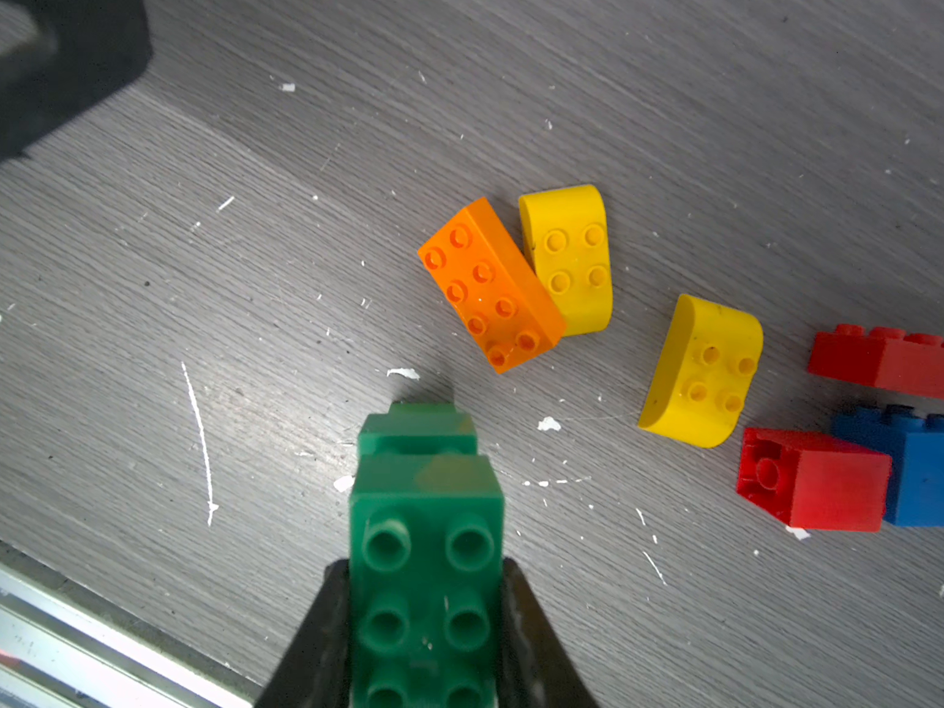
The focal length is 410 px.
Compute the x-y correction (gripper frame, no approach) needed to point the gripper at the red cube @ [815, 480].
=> right by 160 millimetres, down by 36 millimetres
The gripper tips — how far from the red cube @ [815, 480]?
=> 178 millimetres
